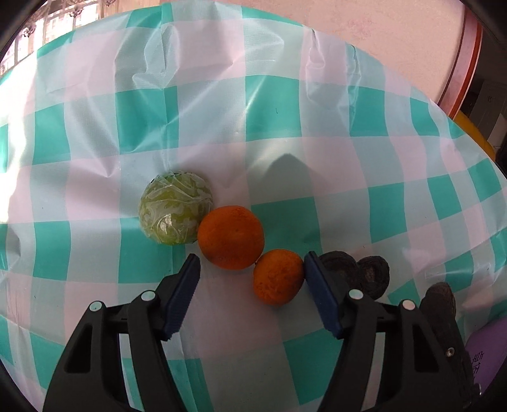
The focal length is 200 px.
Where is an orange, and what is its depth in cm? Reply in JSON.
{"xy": [229, 234], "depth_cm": 11.7}
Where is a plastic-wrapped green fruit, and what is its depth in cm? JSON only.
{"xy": [176, 201], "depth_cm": 12.3}
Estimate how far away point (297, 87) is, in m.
0.146
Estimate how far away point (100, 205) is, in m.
0.132
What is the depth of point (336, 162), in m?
0.169
